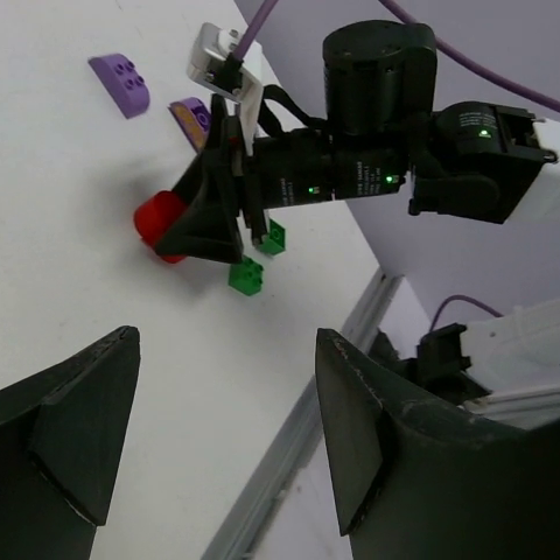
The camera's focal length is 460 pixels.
Query: Suppose the wrist-camera picture is spun 180 degrees. Of the purple brick at pixel (125, 84) or the green lego at pixel (246, 280), which ends up closer to the image's top?
Result: The green lego.
Query: Pushing the purple brick at pixel (125, 84) rightward: does that bring it nearer the image centre?
Result: Yes.
Query: Going from the bottom of the image toward the top, which do you get to later: the green lego at pixel (246, 280) or the purple brick at pixel (125, 84)?
Result: The purple brick.
Query: To move the purple brick at pixel (125, 84) farther from the middle of the picture, which way would it have to go, right or left?
Result: Left.
